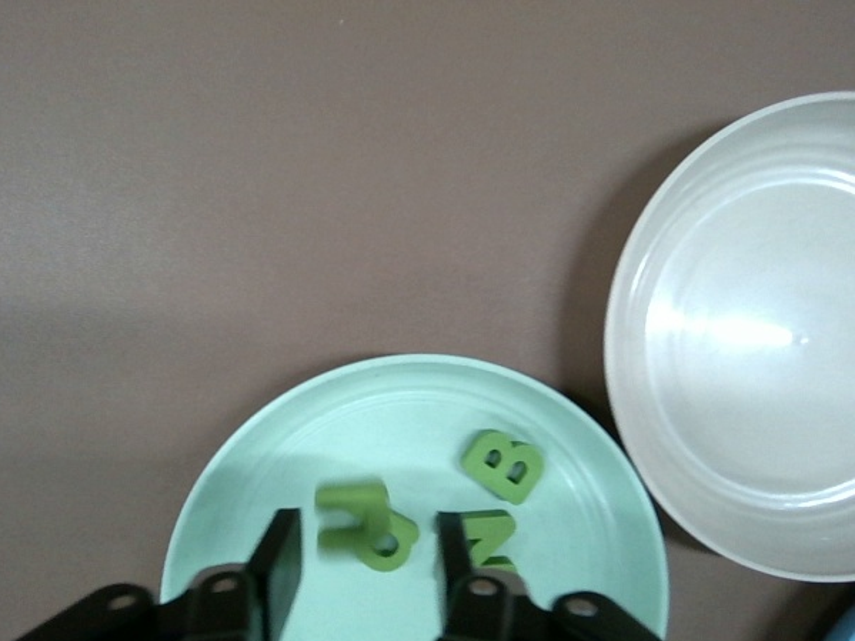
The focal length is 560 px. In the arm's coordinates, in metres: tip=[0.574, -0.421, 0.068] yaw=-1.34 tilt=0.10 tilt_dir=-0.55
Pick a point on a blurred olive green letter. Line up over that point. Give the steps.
Blurred olive green letter: at (366, 521)
Where the gripper would land: (367, 497)
Gap right in the picture ≈ -0.001 m
Gap up in the picture ≈ -0.010 m
Picture right, in the arm's axes = (cos(yaw), sin(yaw)) = (cos(-1.34), sin(-1.34)) = (0.229, -0.973)
Picture up, in the arm's axes = (-sin(yaw), cos(yaw)) = (0.973, 0.229)
Move = gap right · picture right + gap up · picture up = -0.001 · (0.229, -0.973) + (-0.010) · (0.973, 0.229) = (-0.010, -0.001) m
Goal = tip + move = (0.574, -0.421) + (-0.010, -0.001) = (0.564, -0.422) m
Distance to move = √((-0.010)² + (-0.001)²) = 0.010 m
Lined up already (within 0.02 m)? 0.010 < 0.02, so yes
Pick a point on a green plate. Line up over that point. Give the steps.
Green plate: at (299, 457)
Where the gripper would land: (367, 497)
Gap right in the picture ≈ -0.028 m
Gap up in the picture ≈ 0.018 m
Picture right, in the arm's axes = (cos(yaw), sin(yaw)) = (cos(-1.34), sin(-1.34)) = (0.229, -0.973)
Picture up, in the arm's axes = (-sin(yaw), cos(yaw)) = (0.973, 0.229)
Move = gap right · picture right + gap up · picture up = -0.028 · (0.229, -0.973) + 0.018 · (0.973, 0.229) = (0.011, 0.031) m
Goal = tip + move = (0.574, -0.421) + (0.011, 0.031) = (0.585, -0.390) m
Distance to move = √(0.011² + 0.031²) = 0.033 m
Lined up already (within 0.02 m)? 0.033 ≥ 0.02, so no
